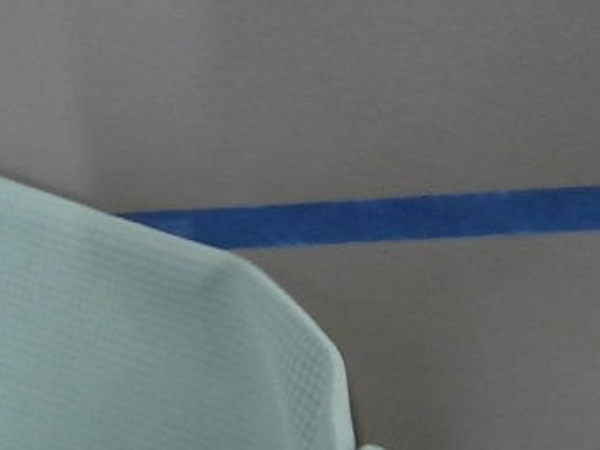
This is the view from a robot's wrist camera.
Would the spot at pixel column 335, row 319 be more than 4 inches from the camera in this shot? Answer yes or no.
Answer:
Yes
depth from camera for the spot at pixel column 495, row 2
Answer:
7.1 inches
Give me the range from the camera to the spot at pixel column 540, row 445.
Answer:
7.6 inches
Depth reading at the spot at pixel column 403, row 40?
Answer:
7.2 inches
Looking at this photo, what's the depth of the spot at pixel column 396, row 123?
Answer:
7.4 inches
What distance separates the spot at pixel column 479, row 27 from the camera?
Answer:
7.2 inches
